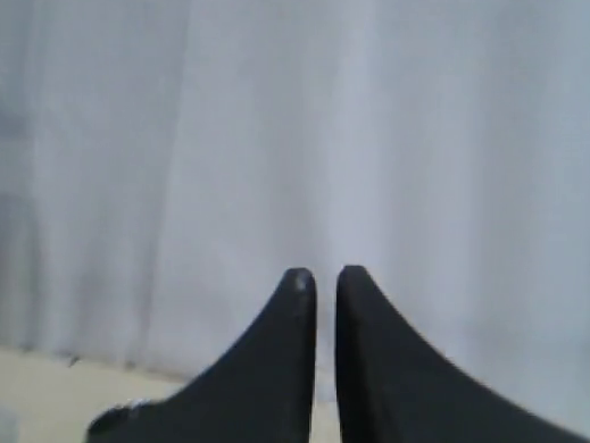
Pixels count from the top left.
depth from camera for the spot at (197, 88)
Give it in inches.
27.6 inches
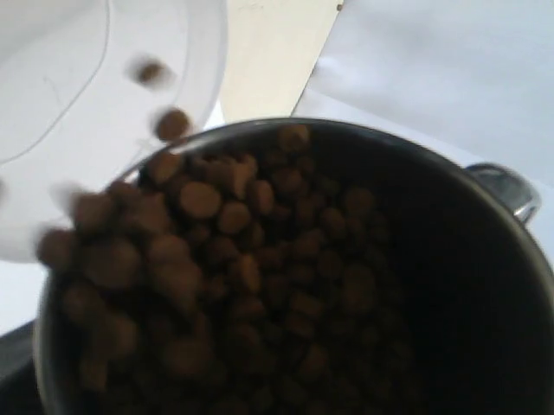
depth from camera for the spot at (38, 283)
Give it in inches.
12.3 inches
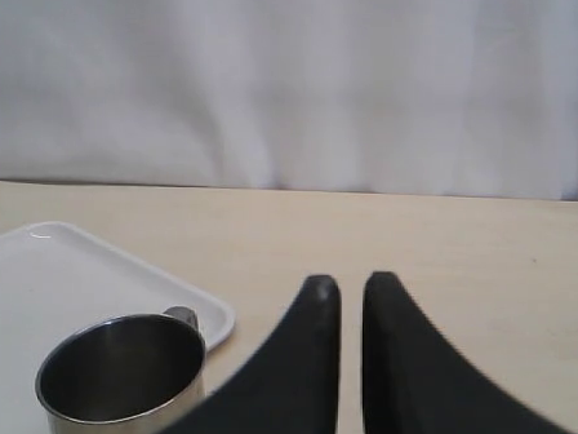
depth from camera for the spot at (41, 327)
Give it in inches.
19.8 inches
